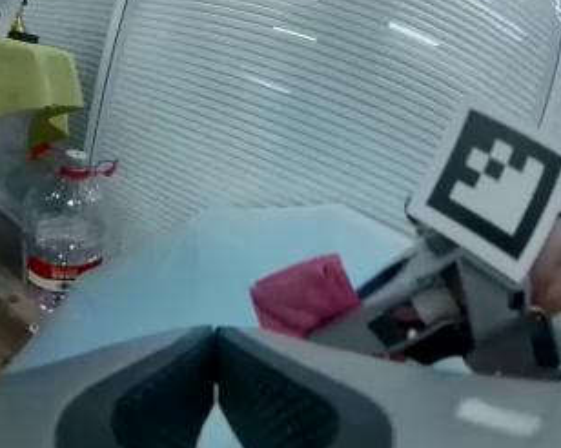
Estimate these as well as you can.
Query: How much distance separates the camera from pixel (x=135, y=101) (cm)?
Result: 64.8 centimeters.
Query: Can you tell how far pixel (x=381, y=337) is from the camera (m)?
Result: 0.173 meters.
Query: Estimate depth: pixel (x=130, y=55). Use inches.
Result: 23.7 inches.
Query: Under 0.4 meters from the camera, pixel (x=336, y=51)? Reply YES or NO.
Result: NO.
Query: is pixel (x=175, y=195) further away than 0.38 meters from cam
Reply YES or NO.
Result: YES.
